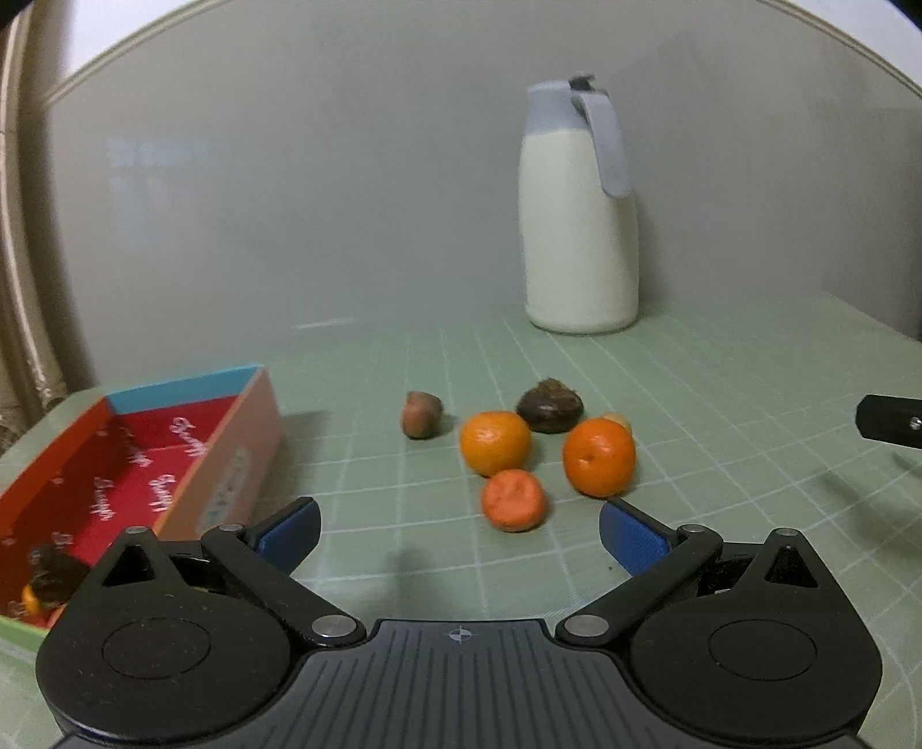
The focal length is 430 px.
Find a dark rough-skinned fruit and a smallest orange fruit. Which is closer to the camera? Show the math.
Dark rough-skinned fruit: pixel (550, 404), depth: about 26.5 cm
Smallest orange fruit: pixel (513, 498), depth: about 19.4 cm
Compare the depths: 19.4 < 26.5
Closer to the camera: smallest orange fruit
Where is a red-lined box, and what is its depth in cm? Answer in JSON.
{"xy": [230, 454], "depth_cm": 20.8}
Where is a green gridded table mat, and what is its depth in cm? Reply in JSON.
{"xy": [721, 402], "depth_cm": 27.8}
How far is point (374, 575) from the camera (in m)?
0.182
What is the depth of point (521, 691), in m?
0.047
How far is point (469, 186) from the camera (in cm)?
47.4
